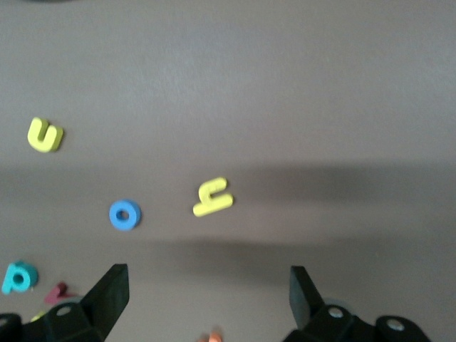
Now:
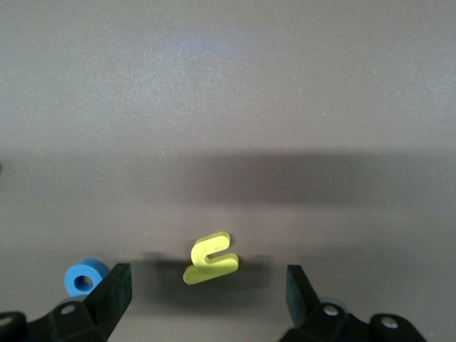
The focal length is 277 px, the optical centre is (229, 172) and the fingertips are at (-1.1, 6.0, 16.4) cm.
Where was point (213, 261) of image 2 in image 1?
[214, 199]
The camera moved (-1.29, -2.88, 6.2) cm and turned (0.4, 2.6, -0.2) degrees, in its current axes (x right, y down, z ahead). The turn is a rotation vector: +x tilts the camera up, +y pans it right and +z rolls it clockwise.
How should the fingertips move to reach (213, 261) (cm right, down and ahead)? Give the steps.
In image 1: (214, 199)
Lens distortion: small
Without the rotation = (214, 199) rotated by (-0.4, -2.6, 0.2) degrees = (201, 201)
Disparity in y = 201 - 261 = -60 px
Pixels from centre = 201 - 172 = 29 px
Depth = (focal length * move down - pixels from centre * move ahead) / disparity = (277 * (-2.88) - 29 * 6.2) / (-60) = (-797.76 - 179.8) / (-60) = -977.56 / (-60) = 16.3 cm
Right of the camera = (x - centre x) * depth / focal length = (213 - 229) * 16.3 / 277 = -0.9 cm
Down from the camera = (y - centre y) * depth / focal length = (261 - 172) * 16.3 / 277 = 5.2 cm
From the fingertips = (right, down, depth) - fingertips = (-0.9, 5.2, 16.3) - (-1.1, 6.0, 16.4) = (0.2, -0.8, -0.1) cm
Between the fingers? yes
